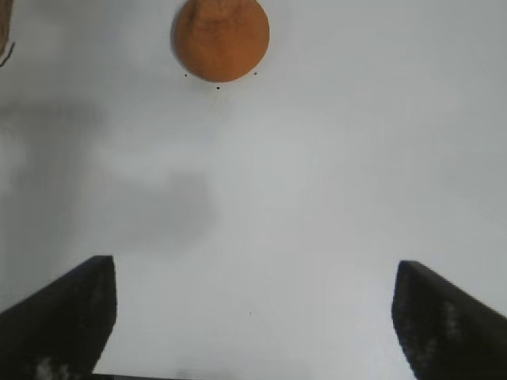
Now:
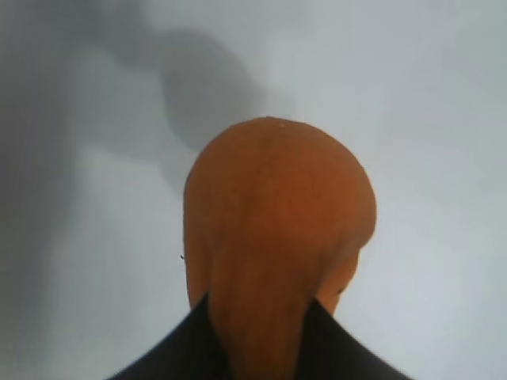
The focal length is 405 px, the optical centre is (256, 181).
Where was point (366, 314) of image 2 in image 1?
[300, 77]
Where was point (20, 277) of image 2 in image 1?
[49, 61]
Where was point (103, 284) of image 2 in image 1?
[111, 64]
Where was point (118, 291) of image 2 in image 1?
[122, 69]
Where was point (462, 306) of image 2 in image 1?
[364, 69]
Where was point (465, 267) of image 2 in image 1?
[364, 41]
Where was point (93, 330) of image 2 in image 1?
[101, 99]
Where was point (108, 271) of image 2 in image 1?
[116, 54]
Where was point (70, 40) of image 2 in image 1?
out of view
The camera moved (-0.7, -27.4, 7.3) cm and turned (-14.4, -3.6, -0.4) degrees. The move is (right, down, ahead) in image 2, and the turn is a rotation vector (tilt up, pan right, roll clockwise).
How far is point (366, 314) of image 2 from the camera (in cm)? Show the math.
Match in image 1: (300, 77)
Lens distortion: small
Without the rotation = (300, 77) rotated by (14.4, 3.6, 0.4) degrees = (333, -43)
Parallax in y = -43 - 314 = -357 px
Pixels from centre = -43 - 181 = -224 px
Depth = (focal length · move down - pixels from centre · move ahead) / parallax = (405 · (-27.4) - (-224) · 7.3) / (-357) = (-11097 - (-1635.2)) / (-357) = -9461.8 / (-357) = 26.5 cm
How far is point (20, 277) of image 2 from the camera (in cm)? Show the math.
Match in image 1: (49, 61)
Lens distortion: small
Without the rotation = (49, 61) rotated by (14.4, 3.6, 0.4) degrees = (60, -57)
Parallax in y = -57 - 277 = -334 px
Pixels from centre = -57 - 181 = -238 px
Depth = (focal length · move down - pixels from centre · move ahead) / parallax = (405 · (-27.4) - (-238) · 7.3) / (-334) = (-11097 - (-1737.4)) / (-334) = -9359.6 / (-334) = 28.0 cm
